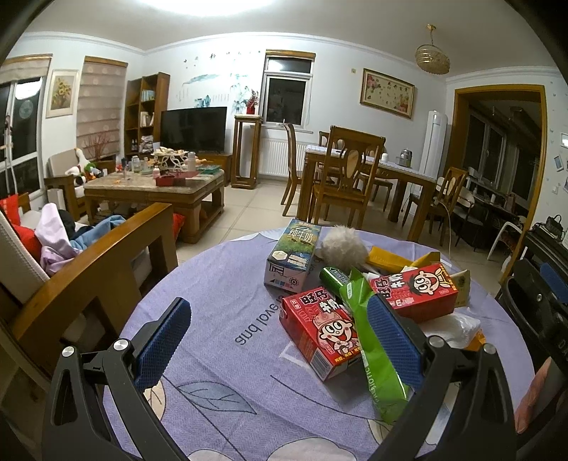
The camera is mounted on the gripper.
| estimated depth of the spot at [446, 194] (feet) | 7.6 |
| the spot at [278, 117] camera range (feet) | 10.7 |
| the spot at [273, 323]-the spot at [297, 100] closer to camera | spot at [273, 323] |
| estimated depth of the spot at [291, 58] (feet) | 9.0 |
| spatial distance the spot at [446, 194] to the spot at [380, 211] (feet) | 3.7 |
